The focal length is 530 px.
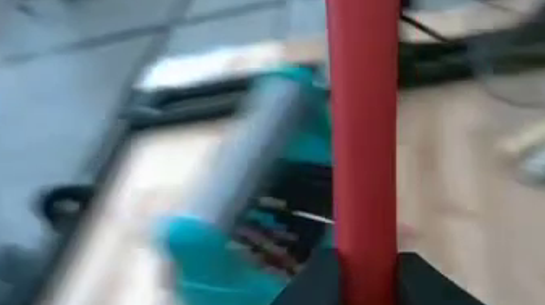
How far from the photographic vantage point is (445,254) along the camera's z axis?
44.5 cm

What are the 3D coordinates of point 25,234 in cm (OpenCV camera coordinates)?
(-95.6, 32.4, 209.9)

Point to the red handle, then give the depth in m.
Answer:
(361, 129), 0.094 m

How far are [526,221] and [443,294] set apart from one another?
0.411m

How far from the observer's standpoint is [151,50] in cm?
293.5

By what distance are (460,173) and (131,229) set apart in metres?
0.371

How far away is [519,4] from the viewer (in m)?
0.645

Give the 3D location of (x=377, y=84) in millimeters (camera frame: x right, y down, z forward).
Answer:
(19, -12, 95)

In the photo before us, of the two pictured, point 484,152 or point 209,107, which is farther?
point 209,107

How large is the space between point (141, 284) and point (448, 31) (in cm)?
47.6

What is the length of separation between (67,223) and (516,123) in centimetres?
52.3

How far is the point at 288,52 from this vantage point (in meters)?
0.773

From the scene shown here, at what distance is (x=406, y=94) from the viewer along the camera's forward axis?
62.5 cm

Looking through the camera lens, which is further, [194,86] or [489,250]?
[194,86]

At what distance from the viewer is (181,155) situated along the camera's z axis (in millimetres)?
687

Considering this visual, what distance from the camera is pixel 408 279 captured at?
88 millimetres

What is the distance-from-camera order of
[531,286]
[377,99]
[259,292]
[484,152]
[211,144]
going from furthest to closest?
[211,144]
[484,152]
[531,286]
[259,292]
[377,99]

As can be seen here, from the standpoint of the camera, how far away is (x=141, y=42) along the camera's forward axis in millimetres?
3040
